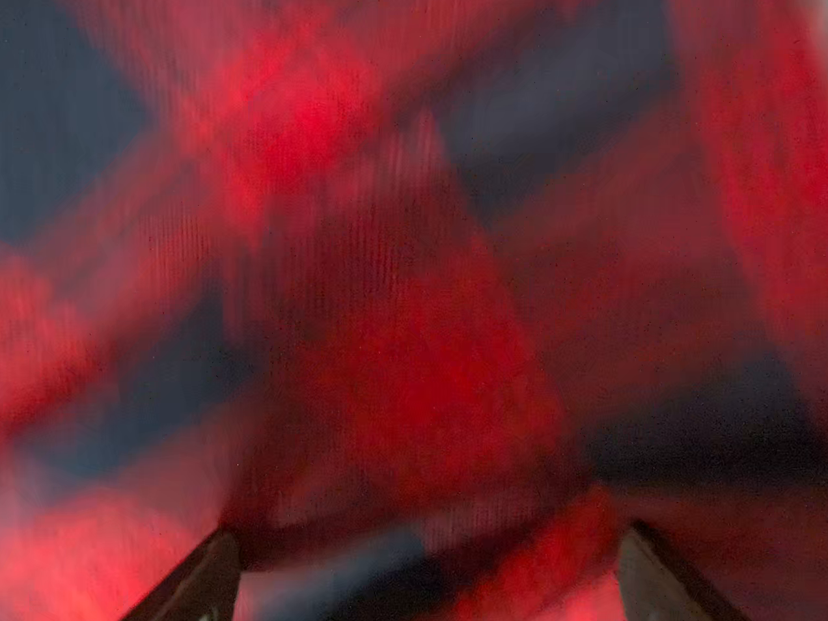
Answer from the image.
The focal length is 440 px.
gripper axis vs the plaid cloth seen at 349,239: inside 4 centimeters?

no

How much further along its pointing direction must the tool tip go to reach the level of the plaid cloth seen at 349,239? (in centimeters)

2.1

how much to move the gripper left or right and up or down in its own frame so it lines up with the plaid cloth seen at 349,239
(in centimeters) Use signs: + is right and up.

-1.3, 5.9

